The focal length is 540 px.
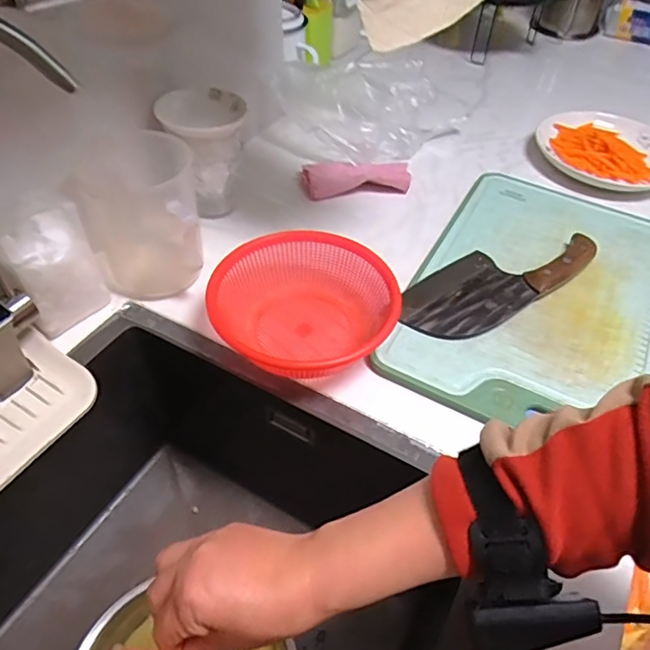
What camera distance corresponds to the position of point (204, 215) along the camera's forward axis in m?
0.68

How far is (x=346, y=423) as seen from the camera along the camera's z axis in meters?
0.48

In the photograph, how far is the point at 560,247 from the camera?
676 millimetres

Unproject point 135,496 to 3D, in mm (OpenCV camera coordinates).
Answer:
(-229, 208, 648)

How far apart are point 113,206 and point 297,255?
0.651ft

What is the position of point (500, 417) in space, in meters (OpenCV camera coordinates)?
(0.160, 0.084, 0.488)

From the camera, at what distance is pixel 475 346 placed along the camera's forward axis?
544 mm

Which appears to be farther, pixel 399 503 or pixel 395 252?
pixel 395 252

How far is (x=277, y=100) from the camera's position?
2.504 ft

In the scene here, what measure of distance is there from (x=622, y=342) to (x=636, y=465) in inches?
13.44

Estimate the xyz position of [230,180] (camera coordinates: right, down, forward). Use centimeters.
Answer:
(-11.3, -17.4, 64.3)

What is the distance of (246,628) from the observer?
0.979ft

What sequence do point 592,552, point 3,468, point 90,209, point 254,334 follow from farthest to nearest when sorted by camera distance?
point 254,334 > point 90,209 > point 3,468 > point 592,552

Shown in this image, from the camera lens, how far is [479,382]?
51.0 cm

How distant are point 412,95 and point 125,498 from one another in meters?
0.66

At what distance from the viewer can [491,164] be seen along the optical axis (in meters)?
0.84

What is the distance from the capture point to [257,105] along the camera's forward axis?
0.78m

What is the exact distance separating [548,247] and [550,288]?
10.9cm

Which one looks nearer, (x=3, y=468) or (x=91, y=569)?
(x=3, y=468)

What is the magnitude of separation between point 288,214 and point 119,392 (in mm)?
307

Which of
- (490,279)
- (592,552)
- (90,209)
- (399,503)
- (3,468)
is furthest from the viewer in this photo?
(490,279)

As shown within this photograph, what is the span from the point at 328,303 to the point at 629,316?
330mm

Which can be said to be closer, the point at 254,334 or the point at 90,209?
the point at 90,209
